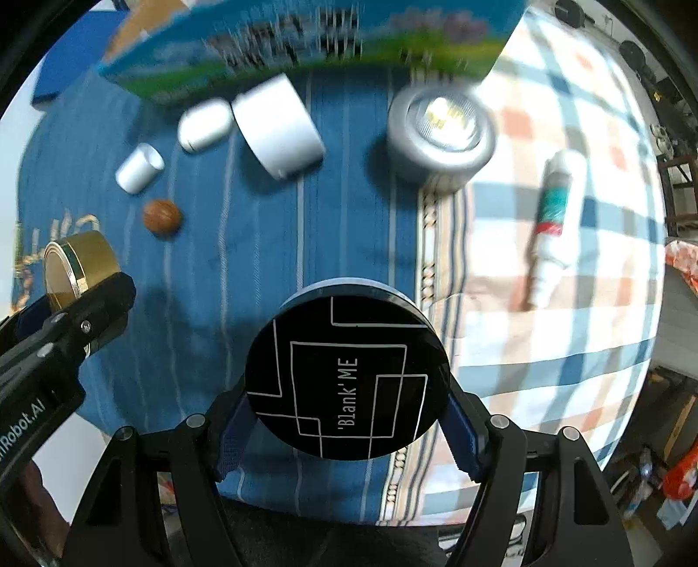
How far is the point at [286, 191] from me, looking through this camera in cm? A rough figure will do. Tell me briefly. The point at [286, 191] sits 16 cm from the camera.
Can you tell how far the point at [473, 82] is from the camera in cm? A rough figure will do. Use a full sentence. The range from the camera to the point at [473, 82] is 13 cm.
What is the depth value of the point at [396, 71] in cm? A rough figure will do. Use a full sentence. The picture puts the point at [396, 71] at a depth of 14 cm.
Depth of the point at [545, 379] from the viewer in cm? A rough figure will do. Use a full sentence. In camera coordinates, the point at [545, 379] has a depth of 15 cm.
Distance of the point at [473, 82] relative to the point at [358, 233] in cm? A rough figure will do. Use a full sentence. The distance separating the point at [358, 233] and the point at [473, 82] is roughly 15 cm.
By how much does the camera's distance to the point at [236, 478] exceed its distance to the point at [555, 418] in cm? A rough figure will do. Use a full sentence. From the camera, the point at [236, 478] is more distant than the point at [555, 418] by 3 cm.
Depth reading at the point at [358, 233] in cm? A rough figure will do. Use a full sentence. The camera is separated from the point at [358, 233] by 15 cm.
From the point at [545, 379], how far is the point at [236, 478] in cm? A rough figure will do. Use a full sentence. The Euclidean distance from the point at [545, 379] to the point at [236, 478] measures 27 cm.
